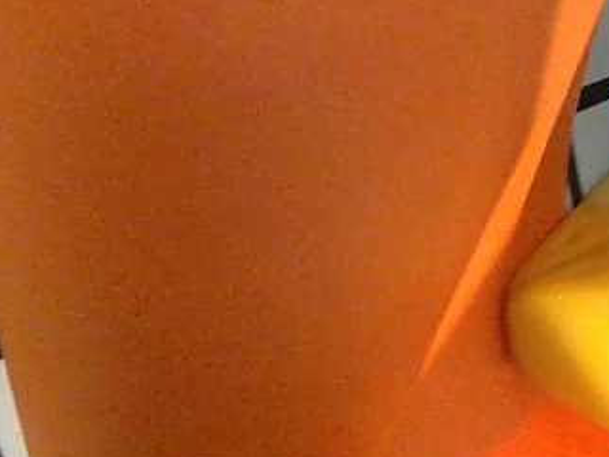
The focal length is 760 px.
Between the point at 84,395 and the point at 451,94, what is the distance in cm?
5.7

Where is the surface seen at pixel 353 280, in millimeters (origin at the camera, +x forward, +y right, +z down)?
(86, 6, 6)

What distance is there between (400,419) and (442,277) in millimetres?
19

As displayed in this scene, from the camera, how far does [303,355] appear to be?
3.24 inches

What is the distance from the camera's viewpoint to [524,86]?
0.111 m

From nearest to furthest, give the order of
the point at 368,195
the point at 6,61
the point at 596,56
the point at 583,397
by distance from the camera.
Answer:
the point at 6,61
the point at 368,195
the point at 583,397
the point at 596,56

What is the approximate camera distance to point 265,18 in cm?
7.7

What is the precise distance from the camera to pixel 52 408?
0.236 ft

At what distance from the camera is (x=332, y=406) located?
0.086 metres

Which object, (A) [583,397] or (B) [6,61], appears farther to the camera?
(A) [583,397]

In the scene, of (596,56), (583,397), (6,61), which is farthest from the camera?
(596,56)

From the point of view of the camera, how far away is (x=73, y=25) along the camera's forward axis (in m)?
0.068

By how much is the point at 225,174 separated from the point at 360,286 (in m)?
0.022

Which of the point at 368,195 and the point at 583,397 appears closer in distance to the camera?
the point at 368,195

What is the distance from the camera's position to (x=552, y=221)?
0.401 ft

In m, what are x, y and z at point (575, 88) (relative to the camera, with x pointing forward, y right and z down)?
(0.125, 0.046, -0.024)

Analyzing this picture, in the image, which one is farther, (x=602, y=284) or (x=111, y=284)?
(x=602, y=284)

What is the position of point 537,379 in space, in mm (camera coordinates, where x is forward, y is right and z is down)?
(113, 36, 24)

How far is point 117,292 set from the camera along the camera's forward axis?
0.072m

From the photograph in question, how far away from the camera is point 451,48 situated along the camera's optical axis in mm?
96

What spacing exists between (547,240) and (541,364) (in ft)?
0.068
